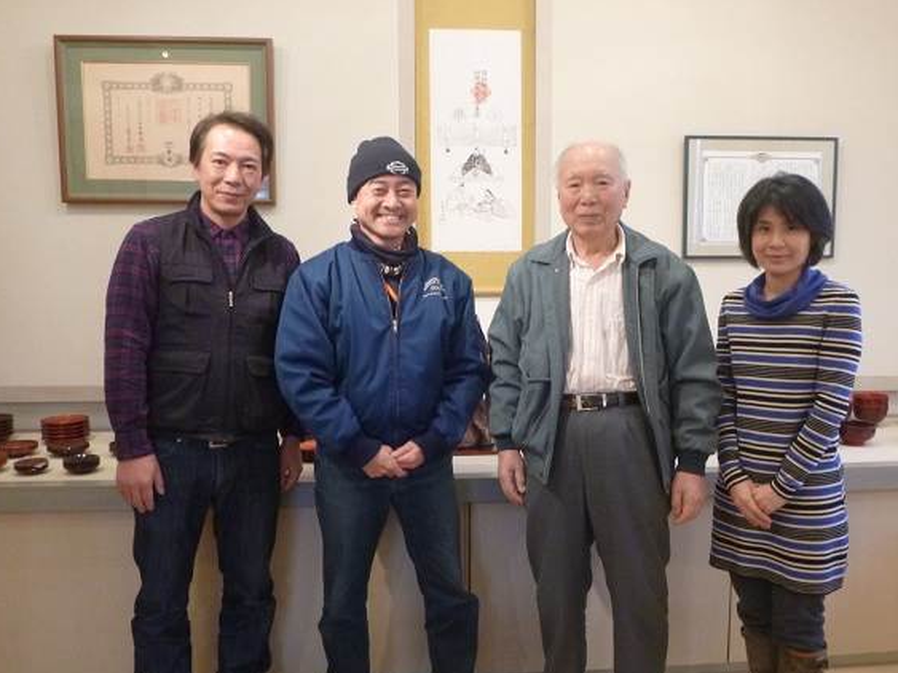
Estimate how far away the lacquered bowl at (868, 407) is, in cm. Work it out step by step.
Edge pixels: (851, 407), (889, 407)
Physical size ≈ 14.8 cm
Size in pixels = 889 - 851 = 38 px
Focal length ≈ 800 px
Distance from the camera = focal length * physical size / size in pixels = 800 * 14.8 / 38 = 311.6 cm
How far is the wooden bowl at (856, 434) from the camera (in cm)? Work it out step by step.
Edge pixels: (840, 432), (876, 432)
Physical size ≈ 12.3 cm
Size in pixels = 876 - 840 = 36 px
Distance from the camera = focal length * physical size / size in pixels = 800 * 12.3 / 36 = 273.3 cm
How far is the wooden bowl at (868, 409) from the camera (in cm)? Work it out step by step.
Edge pixels: (851, 407), (889, 407)
Physical size ≈ 14.9 cm
Size in pixels = 889 - 851 = 38 px
Distance from the camera = focal length * physical size / size in pixels = 800 * 14.9 / 38 = 313.7 cm
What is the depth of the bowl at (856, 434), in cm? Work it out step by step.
Edge pixels: (840, 431), (876, 431)
Physical size ≈ 12.5 cm
Size in pixels = 876 - 840 = 36 px
Distance from the camera = focal length * physical size / size in pixels = 800 * 12.5 / 36 = 277.8 cm
